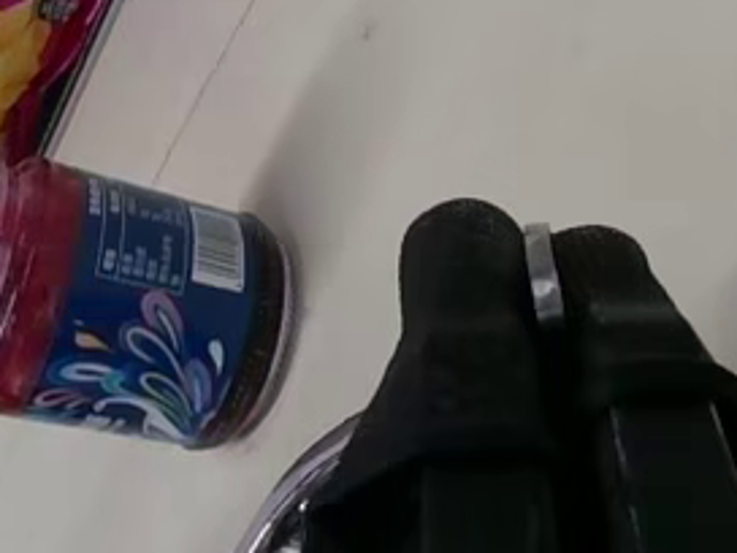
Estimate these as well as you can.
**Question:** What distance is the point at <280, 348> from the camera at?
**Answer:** Seen from the camera, the point at <280, 348> lies at a depth of 25.9 cm.

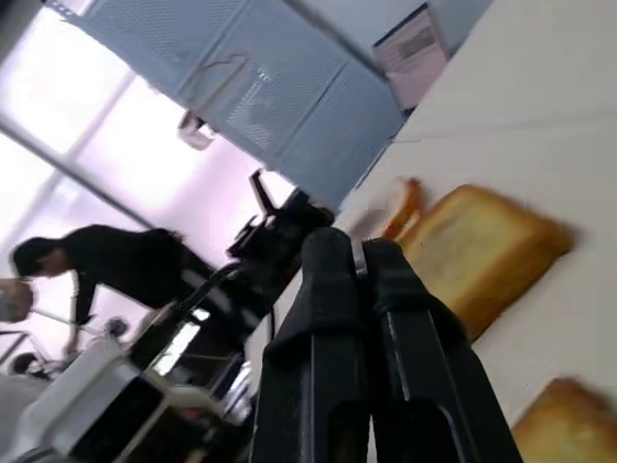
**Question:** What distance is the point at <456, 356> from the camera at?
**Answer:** Seen from the camera, the point at <456, 356> lies at a depth of 6.6 cm.

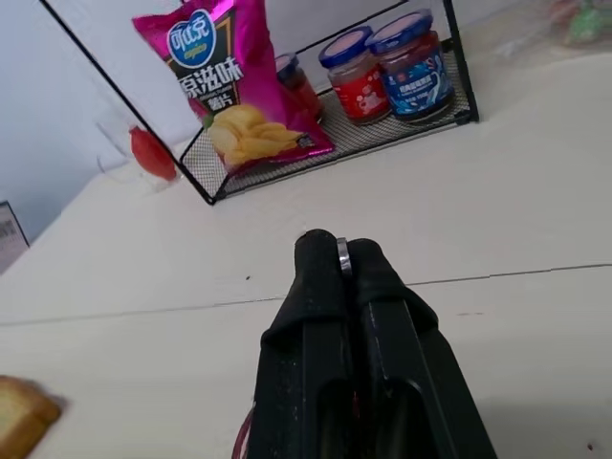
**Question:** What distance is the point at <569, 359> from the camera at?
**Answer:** Seen from the camera, the point at <569, 359> lies at a depth of 16.7 cm.

